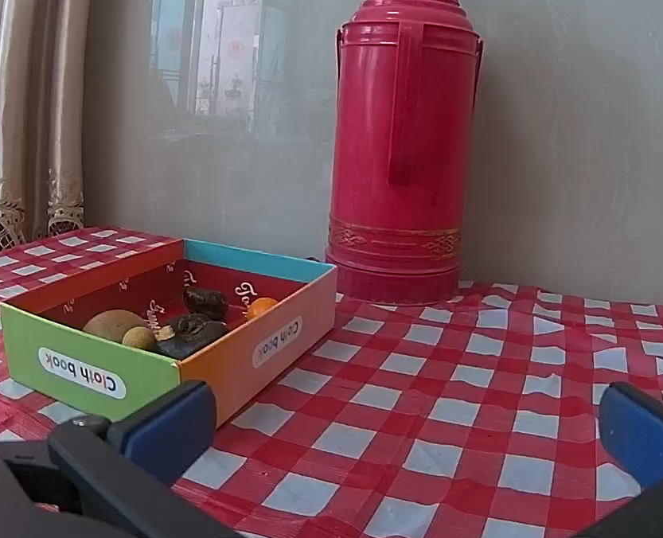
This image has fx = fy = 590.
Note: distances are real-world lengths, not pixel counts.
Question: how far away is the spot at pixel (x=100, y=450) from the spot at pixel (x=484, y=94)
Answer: 652 mm

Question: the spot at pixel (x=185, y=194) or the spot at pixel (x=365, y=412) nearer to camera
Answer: The spot at pixel (x=365, y=412)

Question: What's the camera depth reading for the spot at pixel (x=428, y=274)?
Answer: 587 mm

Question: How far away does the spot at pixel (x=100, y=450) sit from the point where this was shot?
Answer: 83 mm

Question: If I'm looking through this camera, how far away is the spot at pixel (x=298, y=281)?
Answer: 520 mm

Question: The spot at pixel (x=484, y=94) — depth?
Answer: 655 mm

